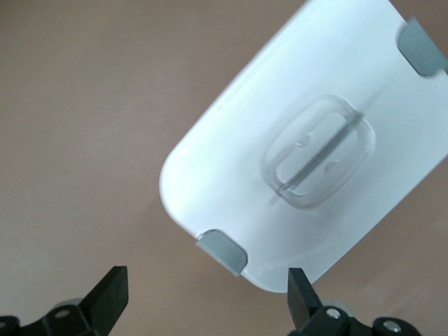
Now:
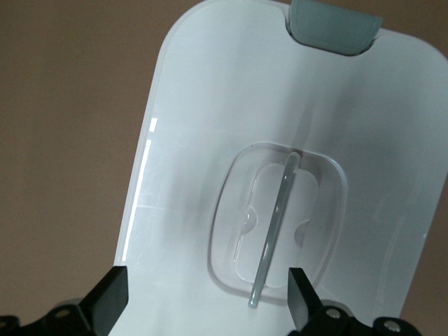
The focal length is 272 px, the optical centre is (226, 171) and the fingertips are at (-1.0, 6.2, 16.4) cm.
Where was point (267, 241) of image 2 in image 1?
[310, 161]
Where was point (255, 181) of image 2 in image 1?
[323, 119]
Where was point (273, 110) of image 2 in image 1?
[358, 81]
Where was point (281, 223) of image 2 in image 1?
[327, 155]
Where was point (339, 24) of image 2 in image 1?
[424, 49]
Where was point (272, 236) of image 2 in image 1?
[316, 161]
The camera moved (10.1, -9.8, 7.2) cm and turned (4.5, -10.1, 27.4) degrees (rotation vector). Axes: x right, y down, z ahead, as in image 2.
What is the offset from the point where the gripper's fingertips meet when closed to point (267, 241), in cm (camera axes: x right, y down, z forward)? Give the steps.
In image 1: (310, 161)
Lens distortion: small
With the camera's turn undone = (310, 161) rotated by (-4.5, 10.1, -27.4) degrees = (353, 130)
Parallax in y = 130 - 241 = -111 px
Pixels from centre = 130 - 171 = -41 px
Depth = (focal length * move down - pixels from centre * move ahead) / parallax = (272 * (-9.8) - (-41) * 7.2) / (-111) = (-2665.6 - (-295.2)) / (-111) = -2370.4 / (-111) = 21.4 cm
Right of the camera = (x - centre x) * depth / focal length = (267 - 226) * 21.4 / 272 = 3.2 cm
Down from the camera = (y - centre y) * depth / focal length = (241 - 171) * 21.4 / 272 = 5.5 cm
From the fingertips = (right, down, depth) - fingertips = (3.2, 5.5, 21.4) - (-1.0, 6.2, 16.4) = (4.2, -0.7, 5.0) cm
Is that point where the fingertips would close? no
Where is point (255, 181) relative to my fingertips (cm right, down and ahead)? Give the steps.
In image 1: (323, 119)
Lens distortion: small
With the camera's turn undone = (323, 119) rotated by (-4.5, 10.1, -27.4) degrees = (344, 85)
Parallax in y = 85 - 181 = -96 px
Pixels from centre = 85 - 171 = -86 px
Depth = (focal length * move down - pixels from centre * move ahead) / parallax = (272 * (-9.8) - (-86) * 7.2) / (-96) = (-2665.6 - (-619.2)) / (-96) = -2046.4 / (-96) = 21.3 cm
Right of the camera = (x - centre x) * depth / focal length = (255 - 226) * 21.3 / 272 = 2.3 cm
Down from the camera = (y - centre y) * depth / focal length = (181 - 171) * 21.3 / 272 = 0.8 cm
From the fingertips = (right, down, depth) - fingertips = (2.3, 0.8, 21.3) - (-1.0, 6.2, 16.4) = (3.3, -5.4, 4.9) cm
Is that point where the fingertips would close? no
